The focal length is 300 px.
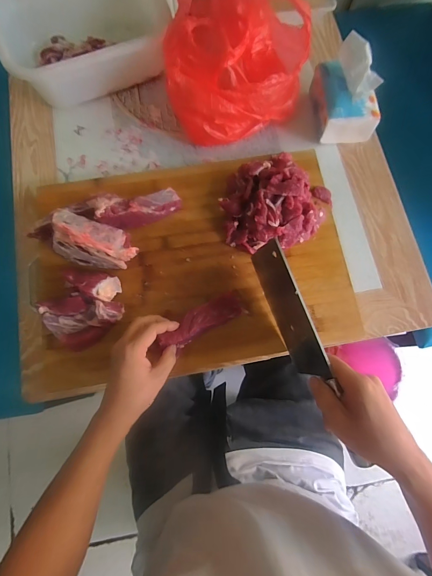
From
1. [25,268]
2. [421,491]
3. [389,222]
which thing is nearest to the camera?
[421,491]

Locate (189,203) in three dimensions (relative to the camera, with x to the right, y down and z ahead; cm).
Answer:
(-4.6, -14.5, 51.4)

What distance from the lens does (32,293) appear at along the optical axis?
1.617 ft

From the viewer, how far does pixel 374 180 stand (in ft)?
1.854

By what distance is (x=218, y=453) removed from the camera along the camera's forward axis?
48.7 centimetres

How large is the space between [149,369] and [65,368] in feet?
0.507

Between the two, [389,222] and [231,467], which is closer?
[231,467]

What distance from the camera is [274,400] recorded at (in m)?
0.552

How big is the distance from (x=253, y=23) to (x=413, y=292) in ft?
1.709

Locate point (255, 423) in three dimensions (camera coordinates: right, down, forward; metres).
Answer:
(0.070, 0.241, 0.534)

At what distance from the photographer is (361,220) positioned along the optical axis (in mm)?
550

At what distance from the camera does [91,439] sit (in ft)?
1.182

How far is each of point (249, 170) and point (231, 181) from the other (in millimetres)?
35

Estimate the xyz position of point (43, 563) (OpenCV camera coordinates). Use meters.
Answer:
(-0.180, 0.288, 0.313)

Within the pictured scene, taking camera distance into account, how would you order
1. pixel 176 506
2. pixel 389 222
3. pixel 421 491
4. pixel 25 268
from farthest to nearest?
pixel 389 222 → pixel 25 268 → pixel 176 506 → pixel 421 491

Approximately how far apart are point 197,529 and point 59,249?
0.427m

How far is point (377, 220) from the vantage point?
21.69 inches

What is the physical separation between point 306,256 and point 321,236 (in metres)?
0.043

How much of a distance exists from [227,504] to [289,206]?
41.6 cm

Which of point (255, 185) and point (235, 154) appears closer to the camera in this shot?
point (255, 185)

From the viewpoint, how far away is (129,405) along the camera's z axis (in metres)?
0.370

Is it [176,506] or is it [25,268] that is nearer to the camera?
[176,506]

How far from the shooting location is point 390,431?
0.308 meters
